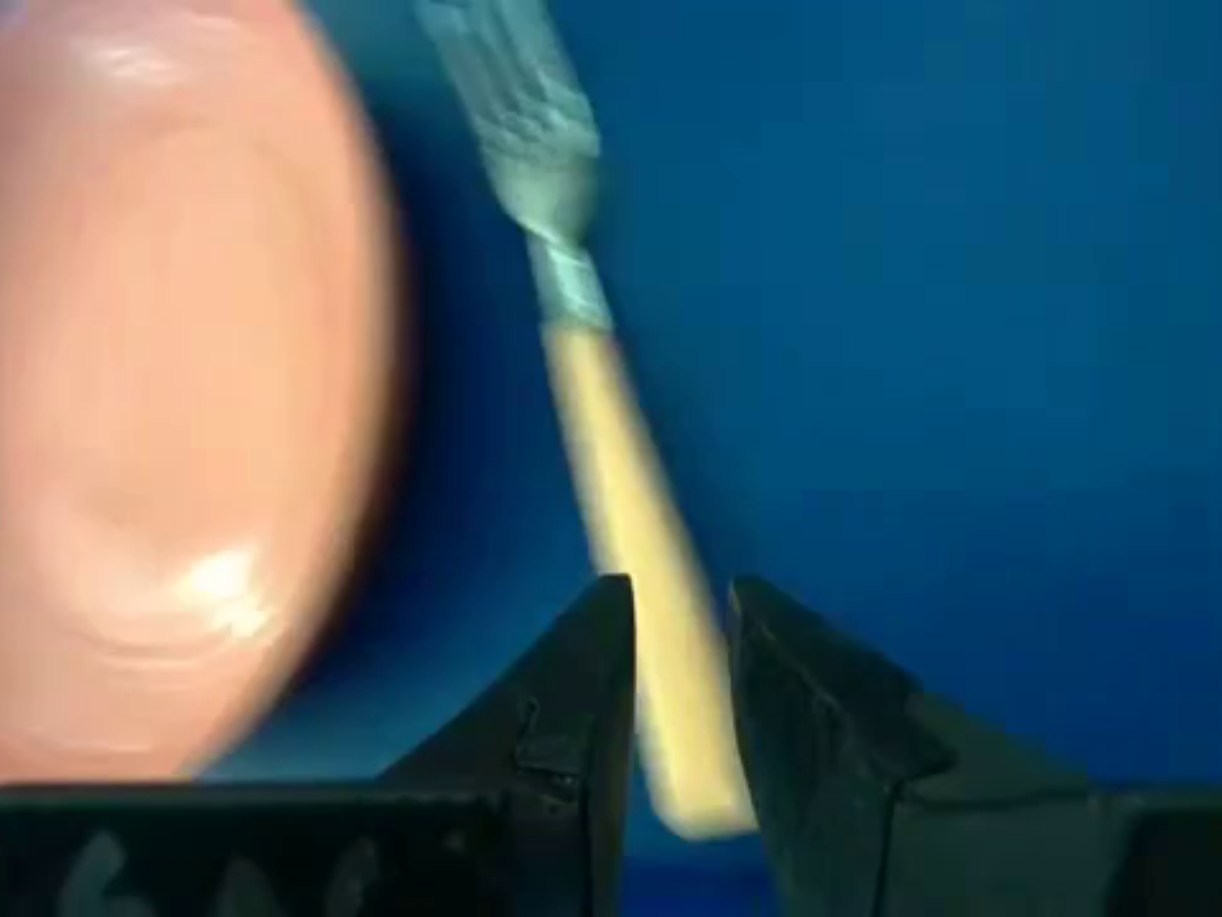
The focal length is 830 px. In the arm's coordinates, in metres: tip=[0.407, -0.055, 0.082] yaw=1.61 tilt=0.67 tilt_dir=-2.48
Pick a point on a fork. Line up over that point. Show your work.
Fork: at (686, 650)
Where the gripper would land: (797, 612)
Gap right in the image: about -0.022 m
Gap up in the image: about -0.008 m
Image right, in the arm's axes = (cos(yaw), sin(yaw)) = (cos(1.61), sin(1.61)) = (-0.039, 0.999)
Image up, in the arm's axes = (-sin(yaw), cos(yaw)) = (-0.999, -0.039)
Move = gap right * image right + gap up * image up = -0.022 * (-0.039, 0.999) + (-0.008) * (-0.999, -0.039) = (0.009, -0.022) m
Target = tip + move = (0.407, -0.055) + (0.009, -0.022) = (0.416, -0.077) m
Length of the move = sqrt(0.009^2 + (-0.022)^2) = 0.024 m
Lined up before moving (within 0.02 m)? 0.024 >= 0.02, so no
